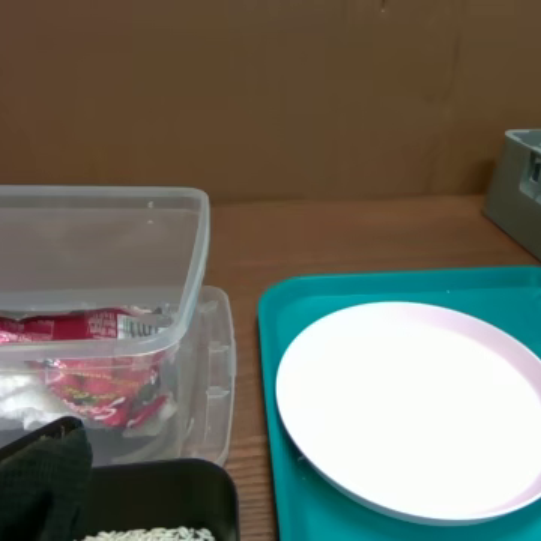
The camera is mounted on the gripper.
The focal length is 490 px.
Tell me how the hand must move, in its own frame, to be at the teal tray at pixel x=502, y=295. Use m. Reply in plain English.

It's 0.16 m right, 0.15 m down and 0.33 m forward in the gripper's frame.

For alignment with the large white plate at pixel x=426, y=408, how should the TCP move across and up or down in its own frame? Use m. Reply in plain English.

Go 0.07 m right and 0.15 m down.

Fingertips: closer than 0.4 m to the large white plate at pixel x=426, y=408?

yep

